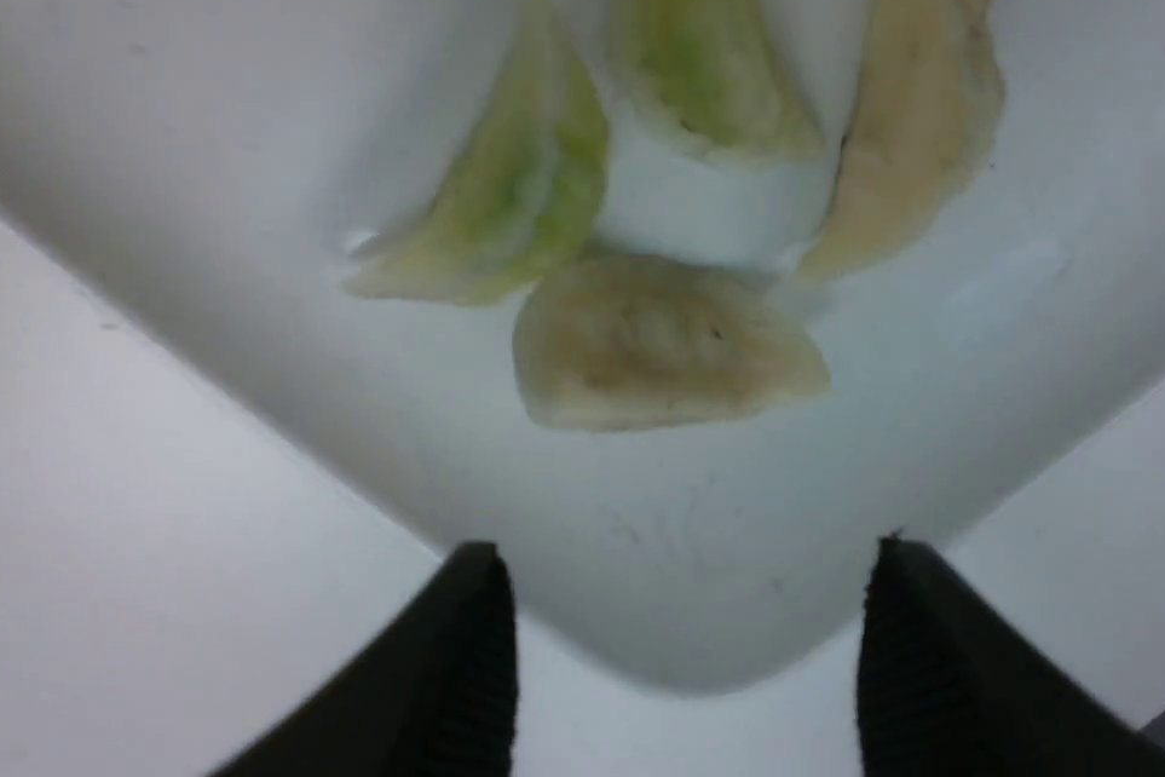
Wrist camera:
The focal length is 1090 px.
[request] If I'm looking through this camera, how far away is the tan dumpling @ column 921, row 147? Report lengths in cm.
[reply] About 18.1 cm from the camera.
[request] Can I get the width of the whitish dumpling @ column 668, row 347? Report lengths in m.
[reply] I'd say 0.030 m.
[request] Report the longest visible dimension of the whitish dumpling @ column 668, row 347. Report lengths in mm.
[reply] Around 53 mm long.
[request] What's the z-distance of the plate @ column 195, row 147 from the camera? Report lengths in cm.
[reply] Roughly 16.9 cm from the viewpoint.
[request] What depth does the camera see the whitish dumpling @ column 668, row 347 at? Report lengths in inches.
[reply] It's 7.3 in away.
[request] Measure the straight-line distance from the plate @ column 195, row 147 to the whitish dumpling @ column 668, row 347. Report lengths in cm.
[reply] It comes to 8.1 cm.
